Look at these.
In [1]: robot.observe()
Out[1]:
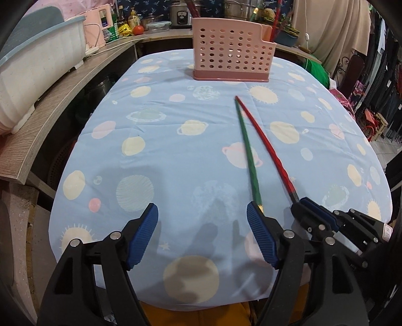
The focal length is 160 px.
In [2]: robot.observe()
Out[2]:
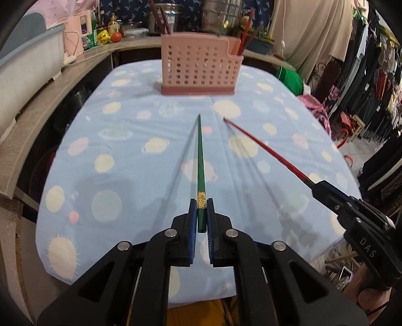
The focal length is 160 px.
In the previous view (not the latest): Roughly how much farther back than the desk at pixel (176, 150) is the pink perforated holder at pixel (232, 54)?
around 0.062 meters

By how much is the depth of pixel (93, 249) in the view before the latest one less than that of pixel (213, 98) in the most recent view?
0.275 meters

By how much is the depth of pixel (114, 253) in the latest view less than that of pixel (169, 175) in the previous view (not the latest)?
0.123 meters

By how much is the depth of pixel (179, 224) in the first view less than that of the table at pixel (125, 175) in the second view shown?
0.055 meters

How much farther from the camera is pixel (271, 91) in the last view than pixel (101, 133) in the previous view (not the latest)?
0.209 meters

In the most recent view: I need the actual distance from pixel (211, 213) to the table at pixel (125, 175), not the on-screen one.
around 0.153 meters

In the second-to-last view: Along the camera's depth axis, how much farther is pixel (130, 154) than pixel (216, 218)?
around 0.044 meters

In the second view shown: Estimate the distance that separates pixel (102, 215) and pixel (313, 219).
around 0.311 meters

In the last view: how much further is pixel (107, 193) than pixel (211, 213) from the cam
around 0.081 meters

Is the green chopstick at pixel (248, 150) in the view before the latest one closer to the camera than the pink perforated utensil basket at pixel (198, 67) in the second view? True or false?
true

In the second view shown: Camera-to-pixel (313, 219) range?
around 0.189 meters

